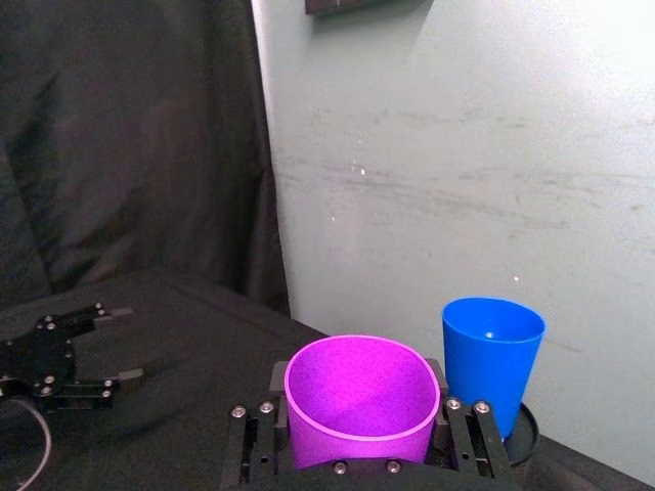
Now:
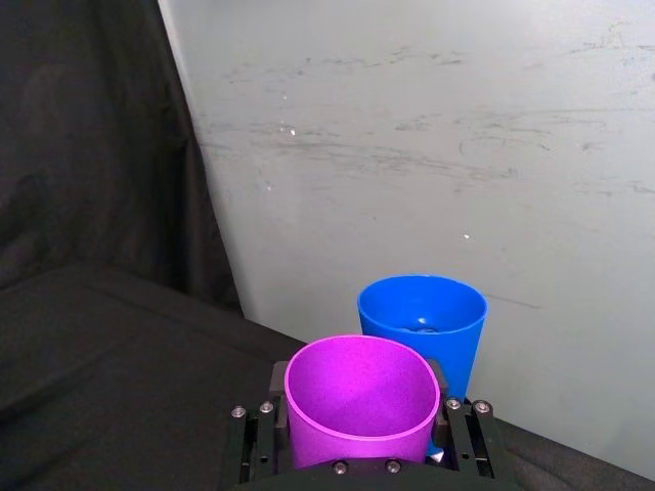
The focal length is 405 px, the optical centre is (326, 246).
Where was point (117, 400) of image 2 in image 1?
[208, 380]
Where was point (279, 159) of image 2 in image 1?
[347, 193]
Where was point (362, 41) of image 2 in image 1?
[437, 100]
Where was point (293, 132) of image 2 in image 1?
[363, 171]
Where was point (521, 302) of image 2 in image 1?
[564, 345]
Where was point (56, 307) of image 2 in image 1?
[148, 300]
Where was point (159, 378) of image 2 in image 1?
[242, 367]
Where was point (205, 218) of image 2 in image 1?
[270, 239]
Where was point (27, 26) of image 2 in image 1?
[158, 68]
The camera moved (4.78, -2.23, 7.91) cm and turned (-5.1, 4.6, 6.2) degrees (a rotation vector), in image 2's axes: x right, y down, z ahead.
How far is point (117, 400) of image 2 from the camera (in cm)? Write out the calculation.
In image 1: (208, 380)
Lens distortion: small
Corrected for the turn = (208, 380) rotated by (5.1, -4.6, -6.2) degrees = (189, 357)
Parallax in x = 189 - 117 = 72 px
Pixels from centre = 189 - 326 = -137 px
Depth = (focal length * move right - pixels from centre * move ahead) / parallax = (405 * 4.78 - (-137) * 7.91) / 72 = (1935.9 - (-1083.67)) / 72 = 3019.57 / 72 = 41.9 cm
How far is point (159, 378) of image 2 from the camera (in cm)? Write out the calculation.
In image 1: (242, 367)
Lens distortion: small
Corrected for the turn = (242, 367) rotated by (5.1, -4.6, -6.2) degrees = (222, 341)
Parallax in x = 222 - 159 = 63 px
Pixels from centre = 222 - 326 = -104 px
Depth = (focal length * move right - pixels from centre * move ahead) / parallax = (405 * 4.78 - (-104) * 7.91) / 63 = (1935.9 - (-822.64)) / 63 = 2758.54 / 63 = 43.8 cm
